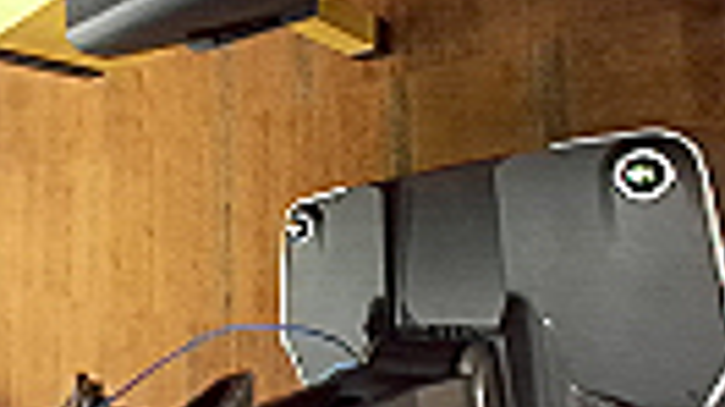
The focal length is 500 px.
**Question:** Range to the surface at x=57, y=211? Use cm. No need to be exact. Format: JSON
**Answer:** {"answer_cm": 217}

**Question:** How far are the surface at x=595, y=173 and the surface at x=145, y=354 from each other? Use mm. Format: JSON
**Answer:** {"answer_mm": 1591}

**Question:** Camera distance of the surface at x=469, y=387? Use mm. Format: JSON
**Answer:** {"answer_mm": 566}

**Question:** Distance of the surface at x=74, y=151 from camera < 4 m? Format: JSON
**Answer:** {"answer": true}

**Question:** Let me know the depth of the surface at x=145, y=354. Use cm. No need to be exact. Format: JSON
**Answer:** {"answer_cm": 169}

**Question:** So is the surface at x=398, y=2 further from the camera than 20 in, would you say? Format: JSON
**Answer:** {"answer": true}

